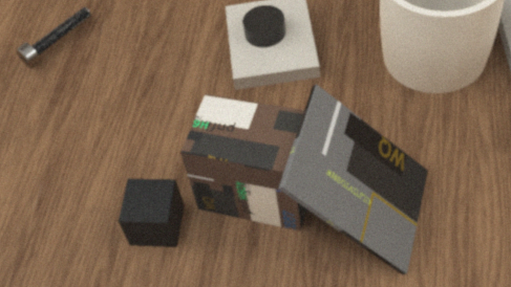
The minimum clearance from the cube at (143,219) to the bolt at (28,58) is 157 mm.
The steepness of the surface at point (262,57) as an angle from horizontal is 0 degrees.
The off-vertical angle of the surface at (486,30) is 2 degrees.
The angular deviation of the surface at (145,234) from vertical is 0 degrees.
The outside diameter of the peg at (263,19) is 31 mm.
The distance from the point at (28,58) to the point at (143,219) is 191 mm.
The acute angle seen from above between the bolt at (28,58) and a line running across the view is 47 degrees.
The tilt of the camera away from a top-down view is 37 degrees.
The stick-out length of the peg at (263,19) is 13 mm.
